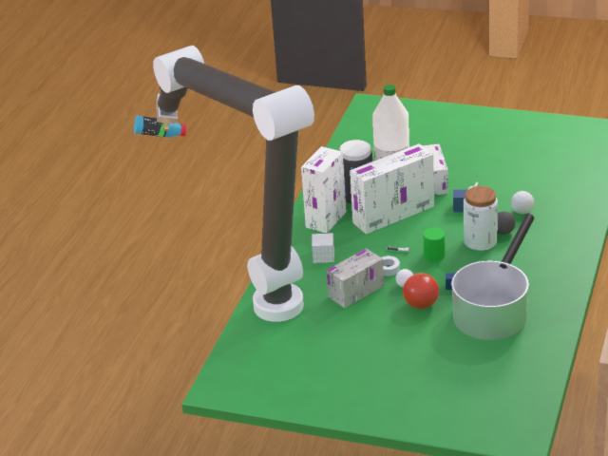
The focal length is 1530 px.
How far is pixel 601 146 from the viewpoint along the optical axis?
4009mm

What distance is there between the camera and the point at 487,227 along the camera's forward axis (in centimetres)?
362.0

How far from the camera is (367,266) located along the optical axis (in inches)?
138.08

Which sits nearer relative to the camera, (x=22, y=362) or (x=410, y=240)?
(x=410, y=240)

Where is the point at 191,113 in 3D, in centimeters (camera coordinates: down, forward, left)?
(-44.7, 595.4, 44.0)

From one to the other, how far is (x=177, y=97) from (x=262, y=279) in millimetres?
529

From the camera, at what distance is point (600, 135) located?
4.056 meters

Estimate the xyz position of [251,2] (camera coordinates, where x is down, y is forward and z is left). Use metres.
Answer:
(-0.994, 6.717, 0.232)

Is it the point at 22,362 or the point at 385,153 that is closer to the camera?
the point at 385,153

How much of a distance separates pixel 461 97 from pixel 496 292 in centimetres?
250.9

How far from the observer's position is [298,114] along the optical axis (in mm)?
3105

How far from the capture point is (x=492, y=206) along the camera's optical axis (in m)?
3.596

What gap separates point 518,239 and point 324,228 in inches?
20.09

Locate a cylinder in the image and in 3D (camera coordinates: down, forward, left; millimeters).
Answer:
(434, 244), at (39, 3609, -309)

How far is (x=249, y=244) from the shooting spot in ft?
17.069

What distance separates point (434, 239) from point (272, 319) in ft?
1.441

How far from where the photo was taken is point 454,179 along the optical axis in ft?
12.885

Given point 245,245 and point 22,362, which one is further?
point 245,245
